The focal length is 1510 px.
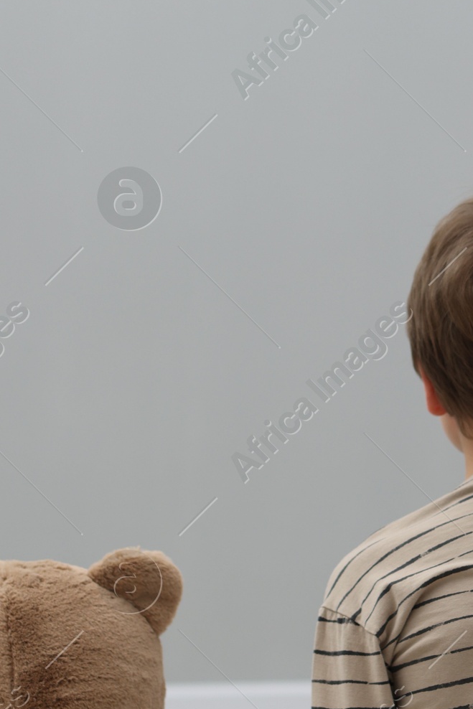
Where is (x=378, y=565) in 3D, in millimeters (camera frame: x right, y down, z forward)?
(108, 161, 1143)

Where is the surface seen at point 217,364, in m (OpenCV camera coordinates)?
(-0.03, 0.02, 2.21)

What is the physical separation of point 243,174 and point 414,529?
3.68 ft

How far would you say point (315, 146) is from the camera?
2.19 m

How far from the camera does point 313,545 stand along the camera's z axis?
2210 millimetres

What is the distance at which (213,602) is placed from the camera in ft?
7.25

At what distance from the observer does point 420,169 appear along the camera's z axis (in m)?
2.20

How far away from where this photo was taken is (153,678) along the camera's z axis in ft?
3.96

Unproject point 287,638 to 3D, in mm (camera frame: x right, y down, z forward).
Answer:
(75, 419, 2216)

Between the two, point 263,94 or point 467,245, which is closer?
point 467,245

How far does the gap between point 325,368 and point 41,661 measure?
112 centimetres

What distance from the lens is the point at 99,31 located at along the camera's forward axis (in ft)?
7.17

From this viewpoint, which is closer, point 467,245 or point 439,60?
point 467,245

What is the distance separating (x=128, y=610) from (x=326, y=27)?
1207mm

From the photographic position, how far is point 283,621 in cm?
222

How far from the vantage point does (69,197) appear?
219 cm

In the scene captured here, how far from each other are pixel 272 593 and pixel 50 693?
1100mm

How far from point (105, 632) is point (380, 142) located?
1188 mm

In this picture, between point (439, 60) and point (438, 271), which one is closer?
point (438, 271)

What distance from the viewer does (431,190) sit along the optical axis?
2197mm

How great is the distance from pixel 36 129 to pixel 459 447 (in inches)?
46.5
